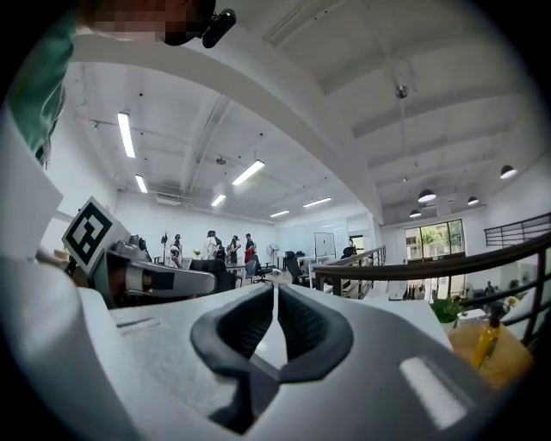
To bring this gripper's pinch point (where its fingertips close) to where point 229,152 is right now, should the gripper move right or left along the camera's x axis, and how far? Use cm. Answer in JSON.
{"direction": "left", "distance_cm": 119.0}

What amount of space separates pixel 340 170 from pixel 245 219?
473.4cm

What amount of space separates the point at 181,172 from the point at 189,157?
960mm

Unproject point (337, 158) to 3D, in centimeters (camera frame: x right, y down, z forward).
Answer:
(77.9, -76.7, 145.8)

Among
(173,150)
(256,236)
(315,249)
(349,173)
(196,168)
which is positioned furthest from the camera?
(256,236)

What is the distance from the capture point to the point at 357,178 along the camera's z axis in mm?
2161

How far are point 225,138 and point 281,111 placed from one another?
7.493ft

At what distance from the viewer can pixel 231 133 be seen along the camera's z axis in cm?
246.8

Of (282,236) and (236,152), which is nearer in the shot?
(236,152)

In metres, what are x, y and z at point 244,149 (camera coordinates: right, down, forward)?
(-0.802, -1.756, 2.957)

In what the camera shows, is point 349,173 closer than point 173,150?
Yes

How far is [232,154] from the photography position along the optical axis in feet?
10.10

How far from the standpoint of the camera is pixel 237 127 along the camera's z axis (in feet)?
7.62

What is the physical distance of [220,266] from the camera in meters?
1.19

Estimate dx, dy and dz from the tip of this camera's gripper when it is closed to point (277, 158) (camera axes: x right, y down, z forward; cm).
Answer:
(4.7, -172.0, 320.0)

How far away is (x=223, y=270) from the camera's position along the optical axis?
1.22 m

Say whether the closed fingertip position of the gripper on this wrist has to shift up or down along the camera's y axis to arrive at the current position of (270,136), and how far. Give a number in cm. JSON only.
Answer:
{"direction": "up", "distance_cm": 194.5}

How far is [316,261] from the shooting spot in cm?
450.0

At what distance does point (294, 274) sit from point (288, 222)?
137.98 inches

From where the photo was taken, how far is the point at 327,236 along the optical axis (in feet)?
16.18

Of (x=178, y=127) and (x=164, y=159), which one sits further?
(x=164, y=159)

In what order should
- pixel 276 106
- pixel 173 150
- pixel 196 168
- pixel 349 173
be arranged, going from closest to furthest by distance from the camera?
pixel 276 106
pixel 349 173
pixel 173 150
pixel 196 168

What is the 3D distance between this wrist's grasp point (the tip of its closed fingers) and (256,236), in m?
5.70

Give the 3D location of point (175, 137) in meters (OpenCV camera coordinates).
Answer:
(-2.157, -1.760, 2.072)

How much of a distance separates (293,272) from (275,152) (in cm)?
291.0

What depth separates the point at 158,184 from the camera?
12.146 feet

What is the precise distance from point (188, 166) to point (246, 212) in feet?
10.05
